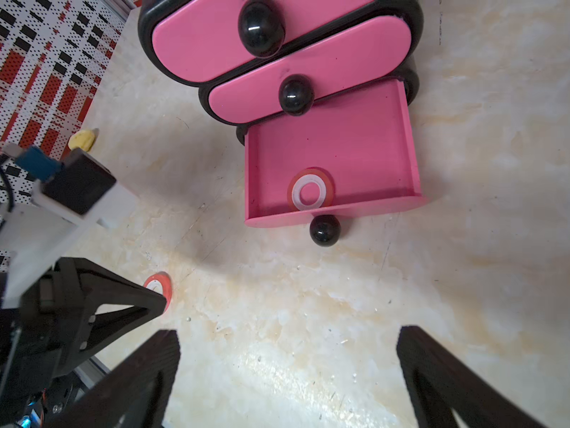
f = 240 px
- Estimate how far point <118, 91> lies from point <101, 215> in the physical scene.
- Somewhere around 57.3 cm.
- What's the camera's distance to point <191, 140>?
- Its depth is about 40.5 cm.
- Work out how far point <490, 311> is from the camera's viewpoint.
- About 19.2 cm from the camera.
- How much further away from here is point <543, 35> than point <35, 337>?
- It's 7.8 cm deeper.
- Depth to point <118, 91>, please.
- It's 57.8 cm away.
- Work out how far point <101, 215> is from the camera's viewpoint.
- About 16.5 cm from the camera.
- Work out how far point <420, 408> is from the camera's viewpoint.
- Approximately 8.2 cm.
